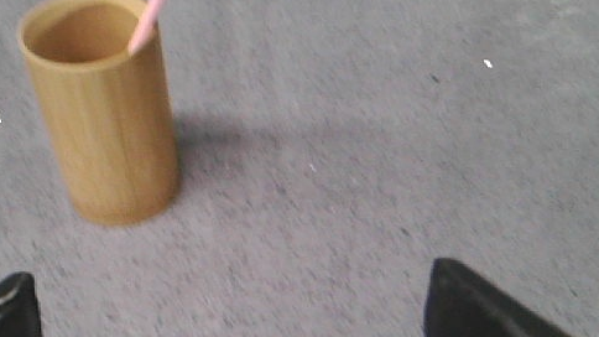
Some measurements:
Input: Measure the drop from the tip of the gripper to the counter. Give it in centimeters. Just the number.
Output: 20.7
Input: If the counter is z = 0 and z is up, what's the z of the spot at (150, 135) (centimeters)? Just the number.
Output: 7.1
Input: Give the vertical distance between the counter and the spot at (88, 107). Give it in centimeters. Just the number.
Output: 10.3
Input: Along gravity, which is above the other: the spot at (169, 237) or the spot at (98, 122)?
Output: spot at (98, 122)
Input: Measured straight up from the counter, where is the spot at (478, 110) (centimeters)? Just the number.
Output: 0.0
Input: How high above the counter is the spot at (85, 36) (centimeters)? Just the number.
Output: 10.4
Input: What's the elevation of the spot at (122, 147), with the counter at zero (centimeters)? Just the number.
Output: 7.0
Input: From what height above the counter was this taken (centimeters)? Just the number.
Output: 31.0
